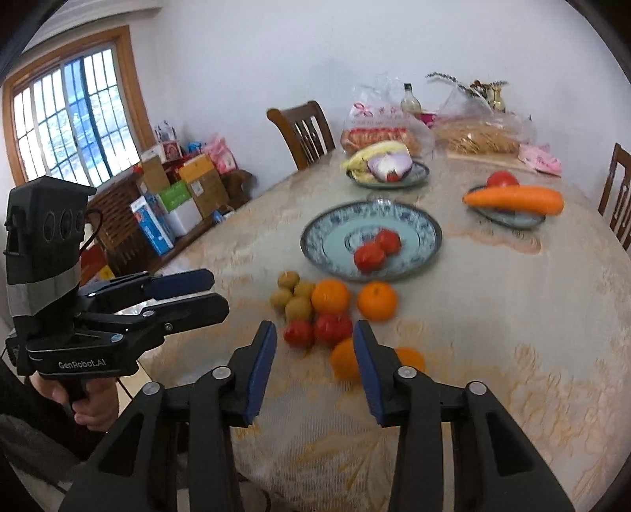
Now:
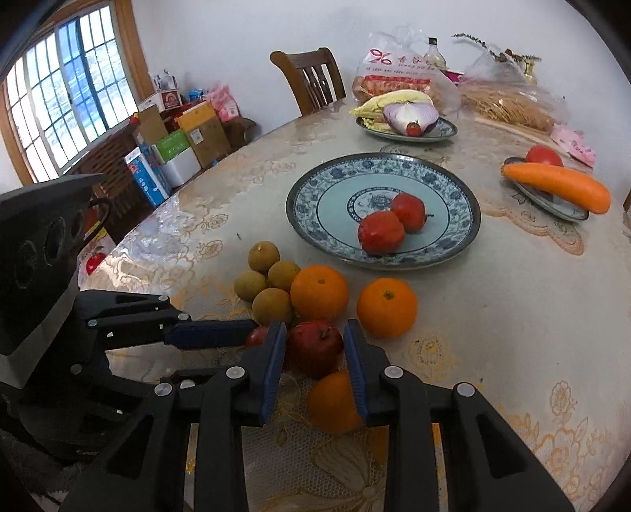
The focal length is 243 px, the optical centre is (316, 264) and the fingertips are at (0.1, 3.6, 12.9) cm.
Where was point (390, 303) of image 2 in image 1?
[377, 296]
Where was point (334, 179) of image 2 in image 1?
[333, 224]
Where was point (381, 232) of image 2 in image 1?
[369, 257]
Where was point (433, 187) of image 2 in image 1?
[407, 222]
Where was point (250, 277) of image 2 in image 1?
[281, 292]
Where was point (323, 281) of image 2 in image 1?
[332, 289]
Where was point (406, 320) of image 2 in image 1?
[388, 307]
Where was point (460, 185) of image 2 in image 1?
[428, 217]
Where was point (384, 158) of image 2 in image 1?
[370, 203]
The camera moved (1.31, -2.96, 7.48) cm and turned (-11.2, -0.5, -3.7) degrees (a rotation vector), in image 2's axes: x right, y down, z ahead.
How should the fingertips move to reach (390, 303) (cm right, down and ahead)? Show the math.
In image 1: (377, 296)
Lens distortion: small
With the camera's turn undone = (377, 296) rotated by (11.2, 0.5, 3.7) degrees = (378, 252)
Parallax in y = 252 - 303 = -51 px
Pixels from centre = 252 - 264 = -12 px
Depth = (focal length * move down - pixels from centre * move ahead) / parallax = (243 * (-2.96) - (-12) * 7.48) / (-51) = (-719.28 - (-89.76)) / (-51) = -629.52 / (-51) = 12.3 cm
Right of the camera: about 3.9 cm
Down from the camera: about 2.0 cm
Offset = (right, down, depth) - fingertips = (3.9, 2.0, 12.3) - (0.1, 3.6, 12.9) = (3.8, -1.6, -0.6) cm
Between the fingers? maybe
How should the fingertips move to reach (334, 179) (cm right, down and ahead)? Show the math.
In image 1: (333, 224)
Lens distortion: small
With the camera's turn undone = (333, 224) rotated by (11.2, 0.5, 3.7) degrees = (340, 174)
Parallax in x = 340 - 334 = 6 px, too small to triangulate
Depth: about 25.0 cm
Right of the camera: about 2.0 cm
Down from the camera: about -9.2 cm
Offset = (right, down, depth) - fingertips = (2.0, -9.2, 25.0) - (0.1, 3.6, 12.9) = (1.9, -12.8, 12.1) cm
Between the fingers? no
